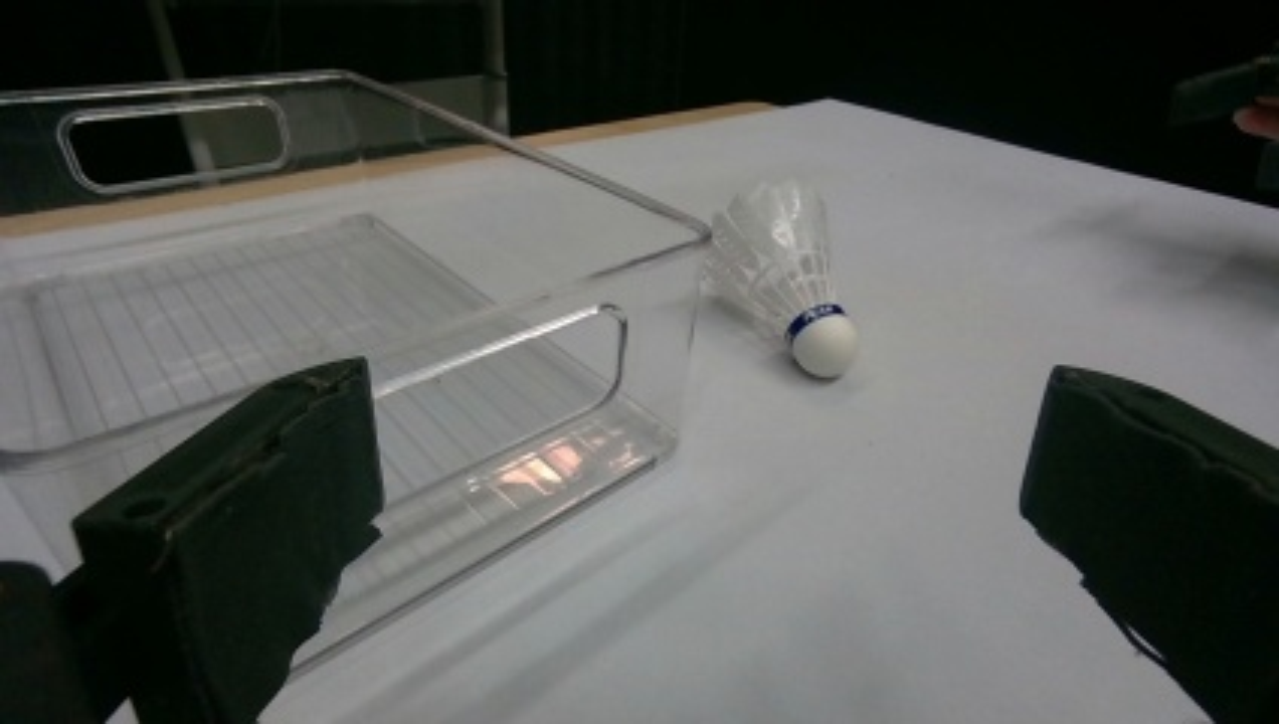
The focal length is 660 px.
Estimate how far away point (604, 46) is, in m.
1.004
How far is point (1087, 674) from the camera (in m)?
0.164
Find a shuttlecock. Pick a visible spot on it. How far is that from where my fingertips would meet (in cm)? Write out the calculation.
Where the fingertips would meet: pixel (695, 405), depth ≈ 11.4 cm
Shuttlecock: pixel (770, 245), depth ≈ 27.4 cm
Ahead = object depth - fingertip depth = 27.4 - 11.4 = 16.0 cm
Right of the fingertips ≈ 4.5 cm
Down from the fingertips ≈ -5.6 cm
Distance = √(ahead² + right² + down²) = √(16.0² + 4.5² + (-5.6)²) = 17.5 cm
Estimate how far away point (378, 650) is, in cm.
15.3
